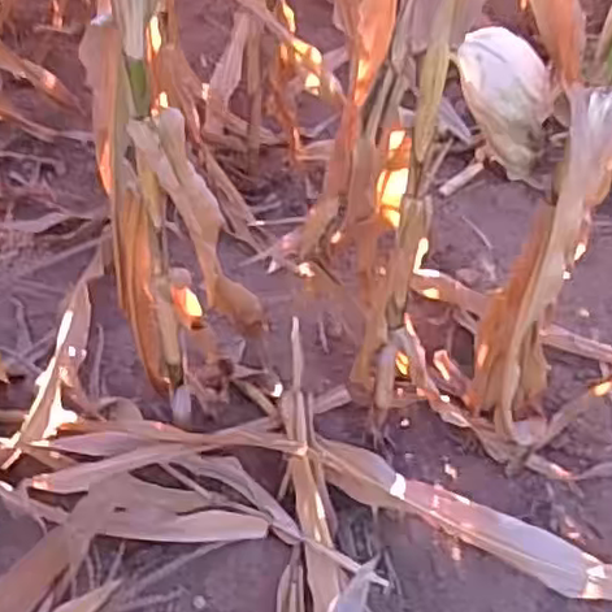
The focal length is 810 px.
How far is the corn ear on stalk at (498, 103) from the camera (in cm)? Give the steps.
Edges: (466, 33), (528, 180)
True size ≈ 17.9 cm
Size in the image = √((528 - 466)² + (180 - 33)²) = 160 px
Depth = focal length × true size / size in the image = 810 × 17.9 / 160 = 90.6 cm
